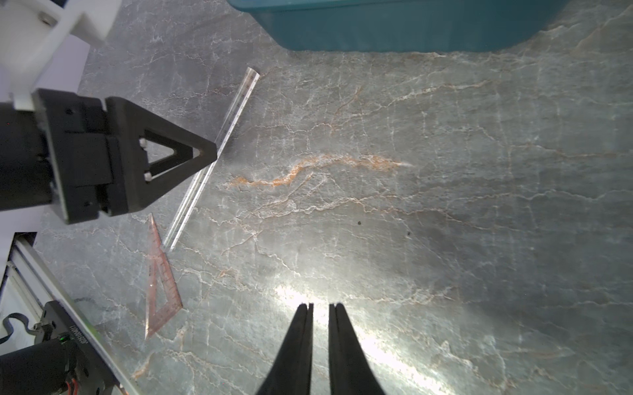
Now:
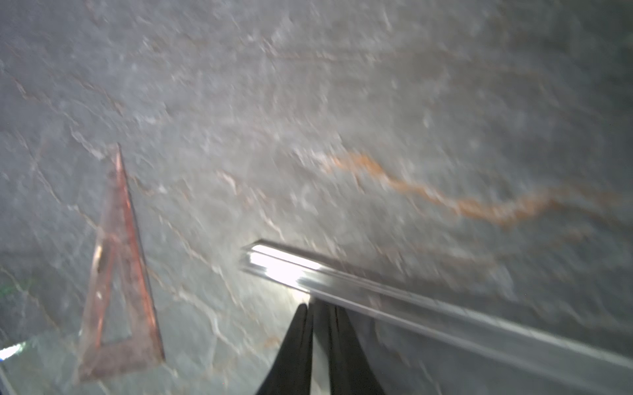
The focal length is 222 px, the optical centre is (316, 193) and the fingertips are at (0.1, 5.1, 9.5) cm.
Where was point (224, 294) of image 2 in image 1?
[201, 261]
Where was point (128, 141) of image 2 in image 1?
[155, 209]
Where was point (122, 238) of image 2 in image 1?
[158, 255]
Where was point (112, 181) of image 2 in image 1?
[150, 230]
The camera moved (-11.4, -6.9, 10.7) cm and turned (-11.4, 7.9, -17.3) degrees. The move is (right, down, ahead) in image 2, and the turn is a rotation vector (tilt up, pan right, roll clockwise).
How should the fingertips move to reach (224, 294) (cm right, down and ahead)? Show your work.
In image 1: (201, 261)
Lens distortion: small
Corrected for the turn = (201, 261) rotated by (11.4, -7.9, 17.3) degrees = (153, 176)
Parallax in y = 176 − 294 = -118 px
Pixels from centre = 176 − 193 = -17 px
Depth = (focal length × move down − pixels from centre × move ahead) / parallax = (222 × (-6.9) − (-17) × 10.7) / (-118) = (-1531.8 − (-181.9)) / (-118) = -1349.9 / (-118) = 11.4 cm
Right of the camera ≈ -4.7 cm
Down from the camera ≈ 4.8 cm
From the fingertips = (right, down, depth) − fingertips = (-4.7, 4.8, 11.4) − (0.1, 5.1, 9.5) = (-4.8, -0.3, 1.9) cm
If I closed now, would that point be between the fingertips? no
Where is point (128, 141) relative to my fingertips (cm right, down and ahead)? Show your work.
In image 1: (155, 209)
Lens distortion: small, but non-square pixels can throw off triangulation
Depth by eye ≈ 12.9 cm
Right of the camera ≈ -11.0 cm
Down from the camera ≈ -2.8 cm
From the fingertips = (right, down, depth) − fingertips = (-11.0, -2.8, 12.9) − (0.1, 5.1, 9.5) = (-11.1, -7.9, 3.4) cm
If I closed now, would that point be between the fingertips? no
